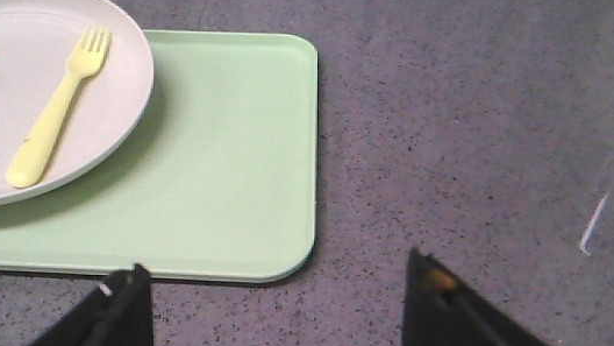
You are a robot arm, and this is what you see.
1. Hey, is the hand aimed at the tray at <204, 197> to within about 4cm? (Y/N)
N
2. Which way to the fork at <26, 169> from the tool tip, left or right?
left
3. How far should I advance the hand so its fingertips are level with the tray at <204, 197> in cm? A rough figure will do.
around 26cm
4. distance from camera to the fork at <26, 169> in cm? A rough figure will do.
around 41cm
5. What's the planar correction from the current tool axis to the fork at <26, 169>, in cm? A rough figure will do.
left by 17cm and down by 9cm
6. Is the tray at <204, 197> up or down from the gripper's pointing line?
down
